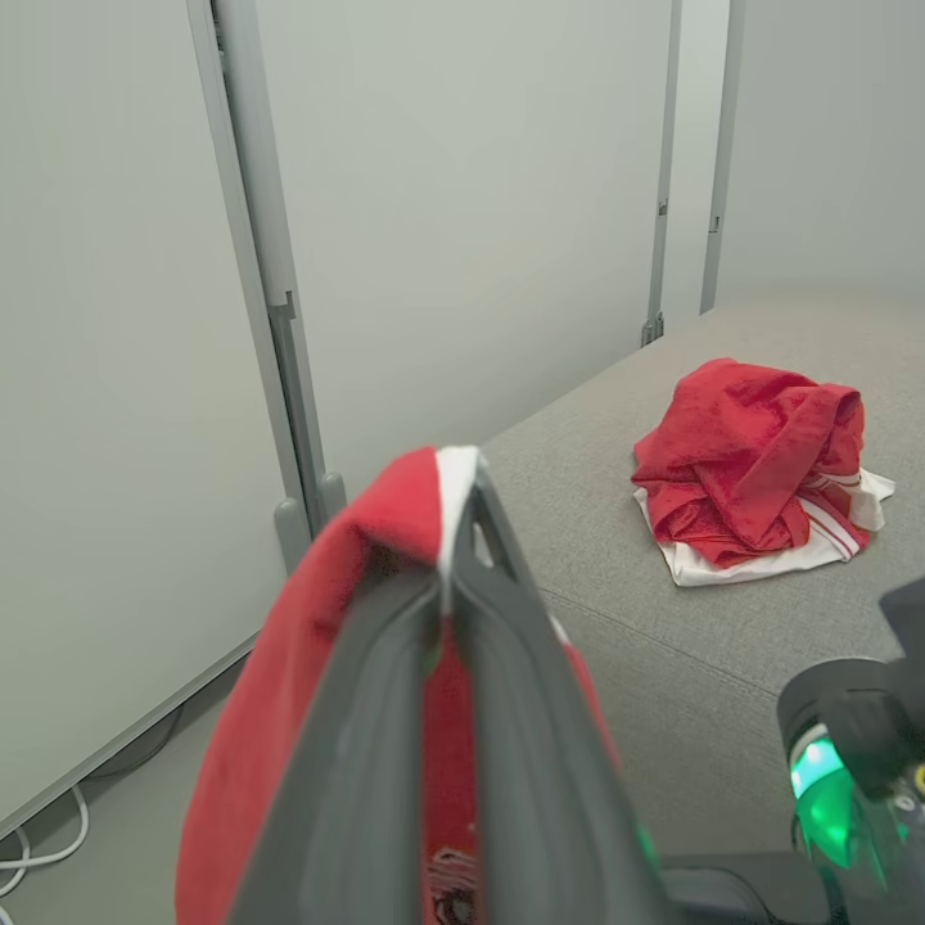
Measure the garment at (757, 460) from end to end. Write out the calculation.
True span ≈ 15.8 cm
Edges: (738, 363), (780, 570)
Span in the image = √((780 − 738)² + (570 − 363)²) = 211 px
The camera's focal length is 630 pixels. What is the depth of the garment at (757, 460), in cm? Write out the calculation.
Distance from the camera = focal length × true span ÷ span in the image = 630 × 15.8 ÷ 211 = 47.2 cm
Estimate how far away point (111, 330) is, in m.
0.605
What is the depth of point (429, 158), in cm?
88.0
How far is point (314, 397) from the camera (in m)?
0.831
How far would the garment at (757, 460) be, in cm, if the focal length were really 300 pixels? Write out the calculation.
Distance from the camera = focal length × true span ÷ span in the image = 300 × 15.8 ÷ 211 = 22.5 cm
